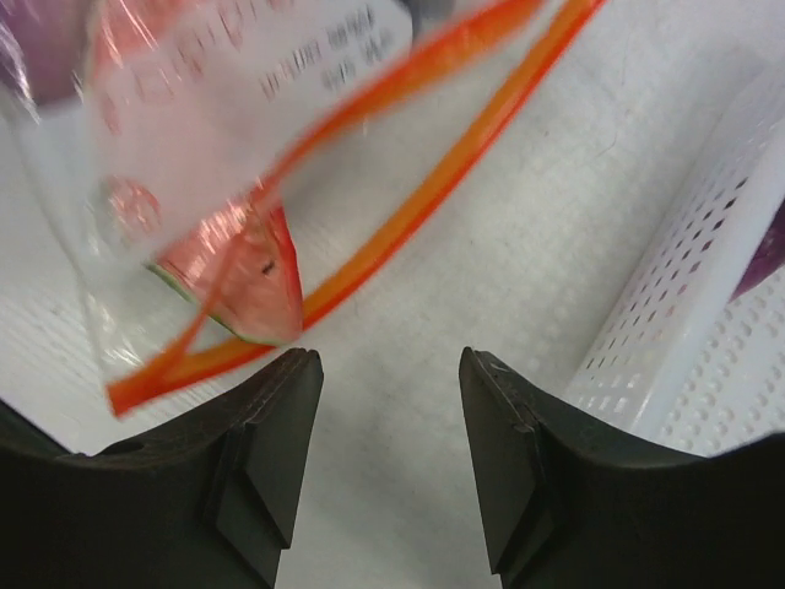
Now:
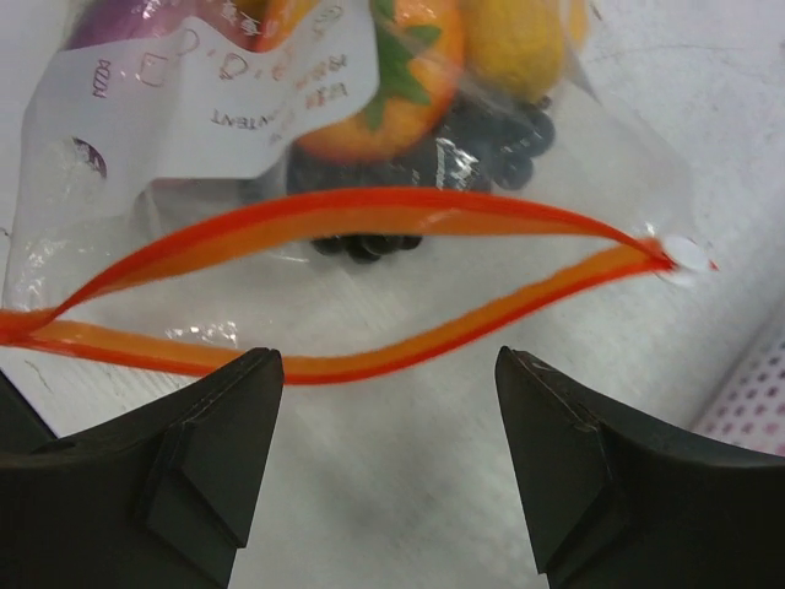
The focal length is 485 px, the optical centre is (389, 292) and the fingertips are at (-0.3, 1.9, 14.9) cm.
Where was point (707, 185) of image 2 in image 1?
[621, 50]
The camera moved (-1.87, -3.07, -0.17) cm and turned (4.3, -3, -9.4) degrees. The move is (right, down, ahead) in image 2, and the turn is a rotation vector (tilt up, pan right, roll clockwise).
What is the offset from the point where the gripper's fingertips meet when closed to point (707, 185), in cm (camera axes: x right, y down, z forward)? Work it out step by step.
In image 1: (621, 50)
Lens distortion: small
Without the rotation = (621, 50) rotated by (-4.3, 3, 9.4) degrees = (679, 130)
Shift in y = 130 − 185 = -55 px
Pixels from centre = 130 − 292 = -162 px
Depth = (focal length × move down − pixels from centre × move ahead) / shift = (485 × (-3.07) − (-162) × (-0.17)) / (-55) = (-1488.95 − 27.54) / (-55) = -1516.49 / (-55) = 27.6 cm
Right of the camera ≈ 18.3 cm
Down from the camera ≈ -6.2 cm
Offset = (right, down, depth) − fingertips = (18.3, -6.2, 27.6) − (-0.3, 1.9, 14.9) = (18.6, -8.1, 12.7) cm
Between the fingers? no
